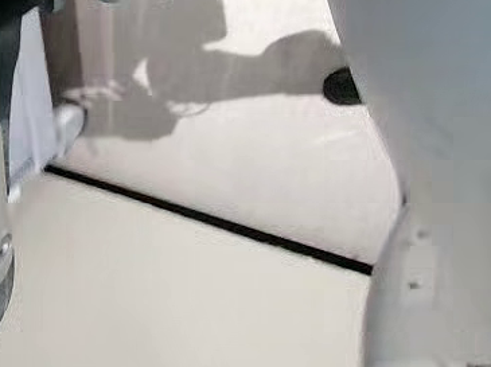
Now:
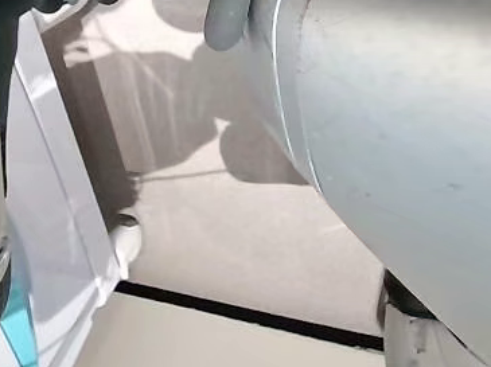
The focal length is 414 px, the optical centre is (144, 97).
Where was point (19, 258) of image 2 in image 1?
out of view
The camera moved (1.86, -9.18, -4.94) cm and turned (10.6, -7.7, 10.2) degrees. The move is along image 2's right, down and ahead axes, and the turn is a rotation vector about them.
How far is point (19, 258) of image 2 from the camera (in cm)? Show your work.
In image 1: out of view, so can't triangulate
Depth ~ 63.4 cm
